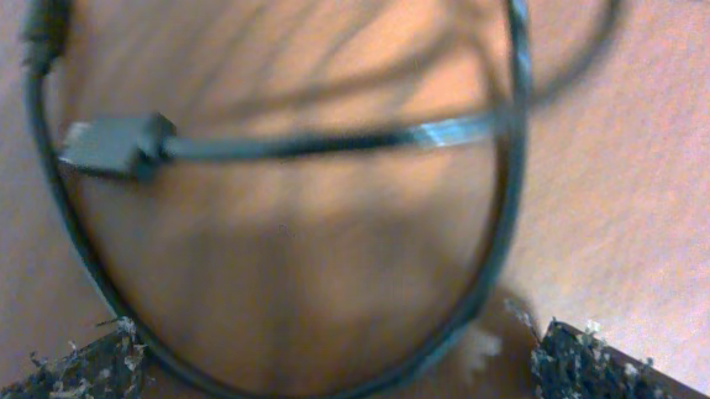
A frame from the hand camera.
(1) I'd like the distance from the camera to the plug located at (114, 143).
A) 3 centimeters
B) 10 centimeters
C) 6 centimeters
D) 2 centimeters
Solution: B
